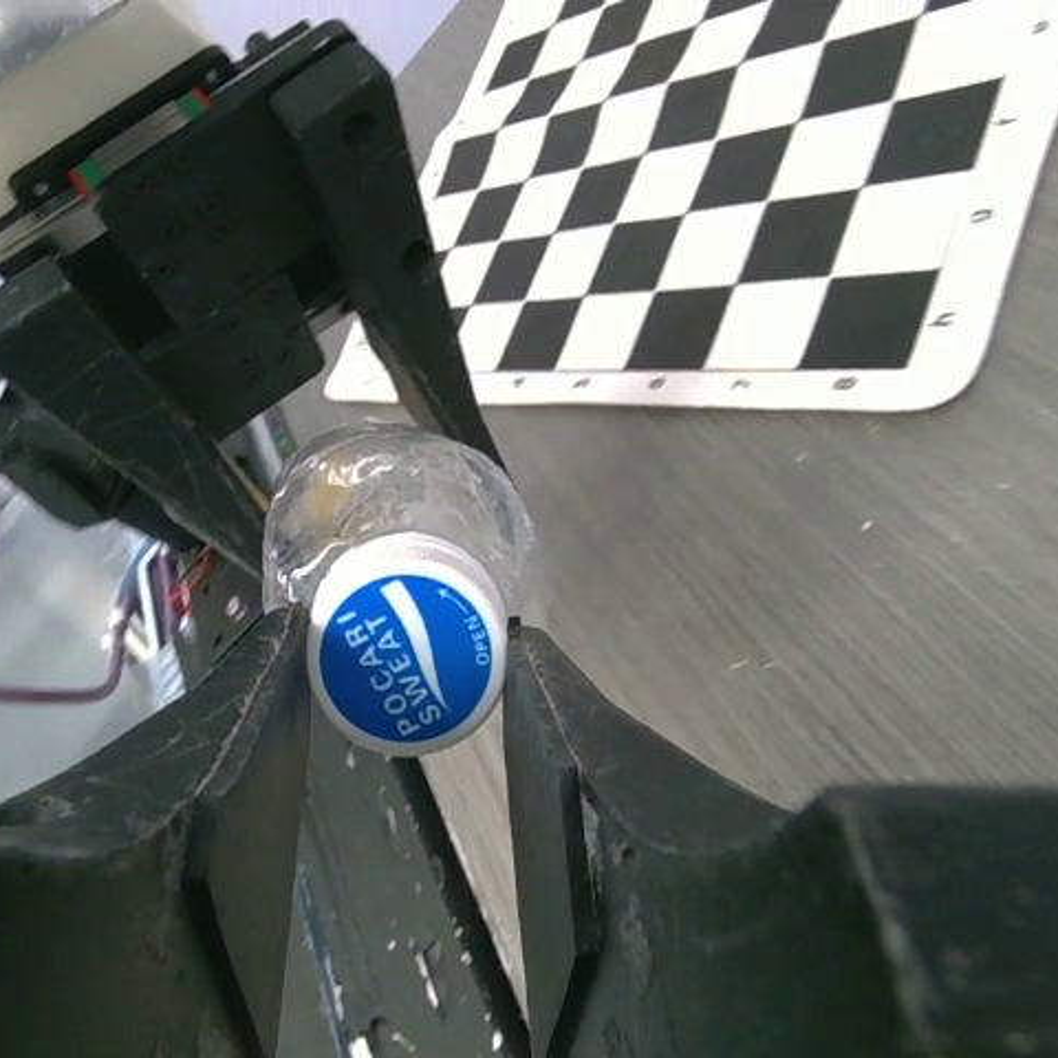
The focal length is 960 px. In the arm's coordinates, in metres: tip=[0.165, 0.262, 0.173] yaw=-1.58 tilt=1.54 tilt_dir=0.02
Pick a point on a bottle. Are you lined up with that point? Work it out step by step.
Bottle: at (430, 505)
Spot straight below the gripper: (406, 639)
Error right in the image ≈ -0.003 m
Error up in the image ≈ 0.034 m
Image right, in the arm's axes = (cos(yaw), sin(yaw)) = (cos(-1.58), sin(-1.58)) = (-0.009, -1.000)
Image up, in the arm's axes = (-sin(yaw), cos(yaw)) = (1.000, -0.009)
Move = error right * image right + error up * image up = -0.003 * (-0.009, -1.000) + 0.034 * (1.000, -0.009) = (0.034, 0.003) m
Goal = tip + move = (0.165, 0.262) + (0.034, 0.003) = (0.199, 0.265) m
Length of the move = sqrt(0.034^2 + 0.003^2) = 0.034 m
Lined up (within 0.02 m)? 0.034 >= 0.02, so no
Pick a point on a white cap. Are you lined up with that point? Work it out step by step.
White cap: at (404, 660)
Spot straight below the gripper: (406, 639)
Error right in the image ≈ 0.003 m
Error up in the image ≈ -0.006 m
Image right, in the arm's axes = (cos(yaw), sin(yaw)) = (cos(-1.58), sin(-1.58)) = (-0.009, -1.000)
Image up, in the arm's axes = (-sin(yaw), cos(yaw)) = (1.000, -0.009)
Move = error right * image right + error up * image up = 0.003 * (-0.009, -1.000) + (-0.006) * (1.000, -0.009) = (-0.006, -0.003) m
Goal = tip + move = (0.165, 0.262) + (-0.006, -0.003) = (0.159, 0.259) m
Length of the move = sqrt((-0.006)^2 + (-0.003)^2) = 0.007 m
Lined up (within 0.02 m)? 0.007 < 0.02, so yes
